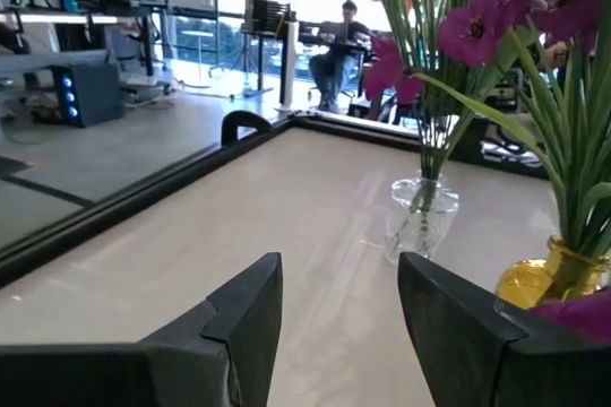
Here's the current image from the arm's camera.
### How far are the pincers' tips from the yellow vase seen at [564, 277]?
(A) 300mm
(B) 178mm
(B)

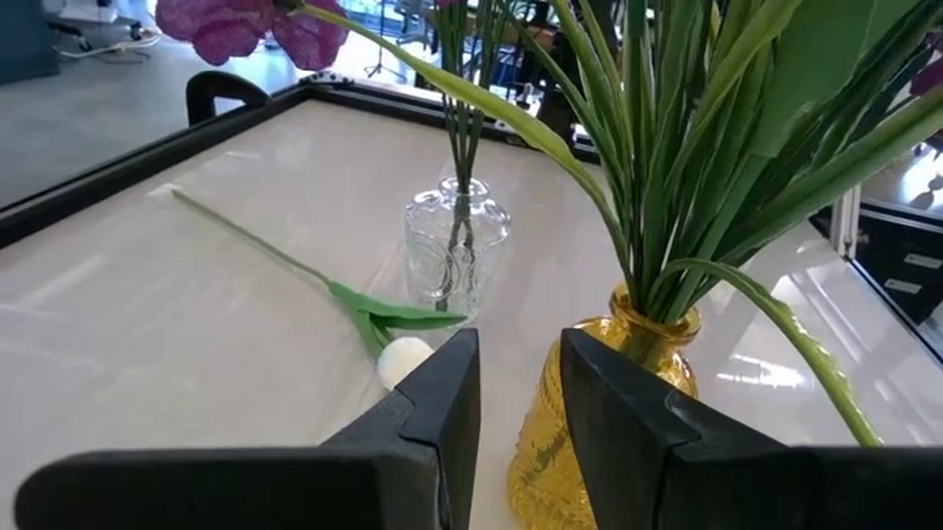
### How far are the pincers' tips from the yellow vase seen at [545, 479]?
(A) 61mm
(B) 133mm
(B)

